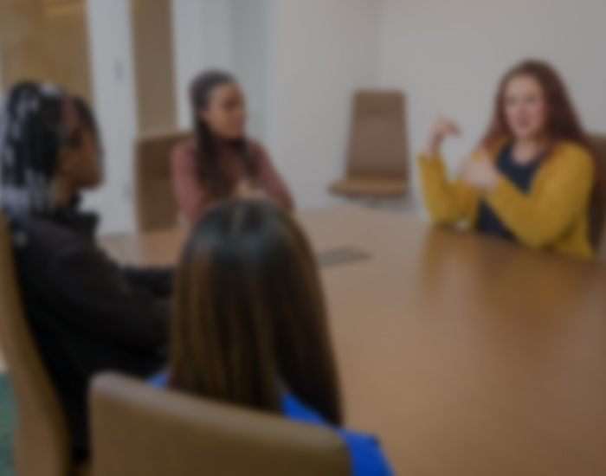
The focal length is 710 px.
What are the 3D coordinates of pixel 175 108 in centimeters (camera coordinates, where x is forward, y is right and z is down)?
(454, -82, -83)

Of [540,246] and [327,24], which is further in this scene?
[327,24]

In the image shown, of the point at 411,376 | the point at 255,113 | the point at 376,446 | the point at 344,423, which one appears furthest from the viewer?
the point at 255,113

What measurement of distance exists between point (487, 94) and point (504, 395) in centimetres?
319

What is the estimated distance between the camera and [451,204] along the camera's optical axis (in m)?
2.34

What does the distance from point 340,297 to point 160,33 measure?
3161 mm

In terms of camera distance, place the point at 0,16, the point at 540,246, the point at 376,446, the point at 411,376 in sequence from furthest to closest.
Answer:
the point at 0,16, the point at 540,246, the point at 411,376, the point at 376,446

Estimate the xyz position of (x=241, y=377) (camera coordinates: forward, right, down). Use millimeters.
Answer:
(805, -69, 159)

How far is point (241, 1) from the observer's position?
4.49 meters

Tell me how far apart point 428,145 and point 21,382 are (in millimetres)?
1513

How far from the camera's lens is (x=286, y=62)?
4371 millimetres

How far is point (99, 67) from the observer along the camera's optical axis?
4211mm

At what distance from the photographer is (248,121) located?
4680 millimetres

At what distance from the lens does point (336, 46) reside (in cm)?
456

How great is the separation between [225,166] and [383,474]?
1.96m

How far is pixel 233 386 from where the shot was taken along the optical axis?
0.81 m

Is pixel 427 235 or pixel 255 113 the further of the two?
pixel 255 113

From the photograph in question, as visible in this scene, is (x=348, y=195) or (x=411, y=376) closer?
(x=411, y=376)

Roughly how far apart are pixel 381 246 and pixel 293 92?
2.51 m

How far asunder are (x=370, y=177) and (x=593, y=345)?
3.26 m

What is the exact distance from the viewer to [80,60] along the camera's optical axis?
4145mm

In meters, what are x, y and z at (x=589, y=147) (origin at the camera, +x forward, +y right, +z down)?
(2.21, 0.89, -0.28)

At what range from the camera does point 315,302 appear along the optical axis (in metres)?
0.85
